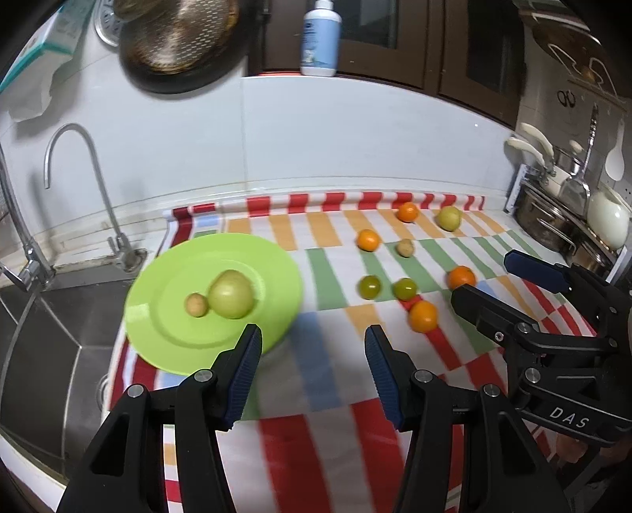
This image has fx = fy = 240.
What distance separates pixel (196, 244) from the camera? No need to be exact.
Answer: It's about 32 centimeters away.
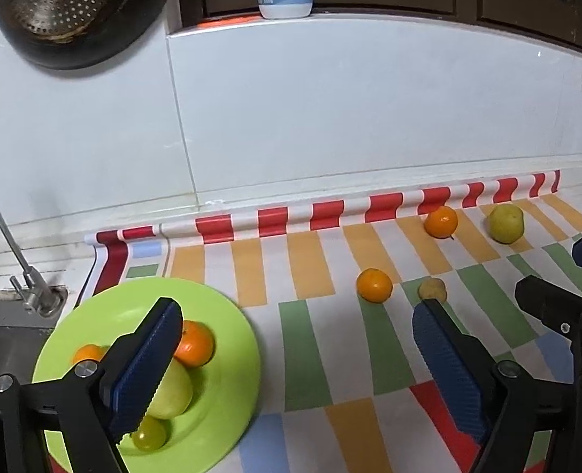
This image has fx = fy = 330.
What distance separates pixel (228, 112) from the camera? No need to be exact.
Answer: It's about 33 centimeters away.
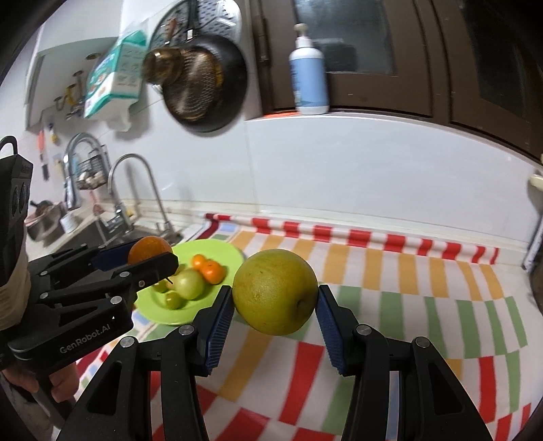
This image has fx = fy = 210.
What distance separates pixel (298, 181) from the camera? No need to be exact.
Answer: It's about 40 centimeters away.
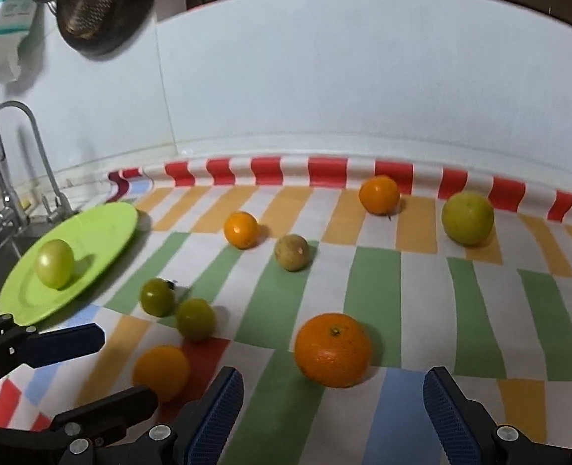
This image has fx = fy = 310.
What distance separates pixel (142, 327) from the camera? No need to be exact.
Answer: It's about 21 centimeters away.
